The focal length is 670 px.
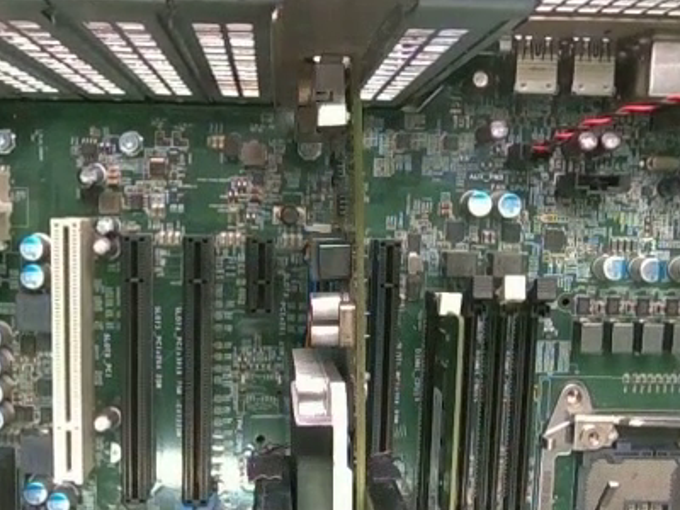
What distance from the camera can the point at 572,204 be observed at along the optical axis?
0.23 metres

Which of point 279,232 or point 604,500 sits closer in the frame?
point 604,500

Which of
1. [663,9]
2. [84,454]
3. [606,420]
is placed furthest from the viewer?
[606,420]

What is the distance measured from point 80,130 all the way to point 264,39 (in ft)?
0.34

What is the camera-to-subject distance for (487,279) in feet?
0.70

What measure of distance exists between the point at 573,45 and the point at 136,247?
0.15 meters

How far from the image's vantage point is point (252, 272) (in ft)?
0.71

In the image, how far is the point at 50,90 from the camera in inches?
7.67

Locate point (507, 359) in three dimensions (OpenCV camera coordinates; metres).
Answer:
(0.056, 0.036, 0.231)

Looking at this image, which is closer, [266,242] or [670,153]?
[266,242]

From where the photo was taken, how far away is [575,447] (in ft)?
0.76

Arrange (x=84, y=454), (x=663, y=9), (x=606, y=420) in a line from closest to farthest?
(x=663, y=9), (x=84, y=454), (x=606, y=420)

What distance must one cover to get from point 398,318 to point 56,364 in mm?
113

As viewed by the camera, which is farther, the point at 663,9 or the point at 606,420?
the point at 606,420

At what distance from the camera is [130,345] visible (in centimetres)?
21.7

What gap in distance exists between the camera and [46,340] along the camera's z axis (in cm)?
21.7

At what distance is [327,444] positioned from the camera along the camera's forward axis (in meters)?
0.14

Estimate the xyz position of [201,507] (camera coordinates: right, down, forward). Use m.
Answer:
(-0.047, 0.085, 0.220)

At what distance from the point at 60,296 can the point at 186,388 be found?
51 mm

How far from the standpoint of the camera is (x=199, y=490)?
222 millimetres

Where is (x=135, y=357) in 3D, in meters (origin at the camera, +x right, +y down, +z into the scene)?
(-0.069, 0.034, 0.218)

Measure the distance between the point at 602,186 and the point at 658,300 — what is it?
48 mm

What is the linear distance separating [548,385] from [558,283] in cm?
3.5
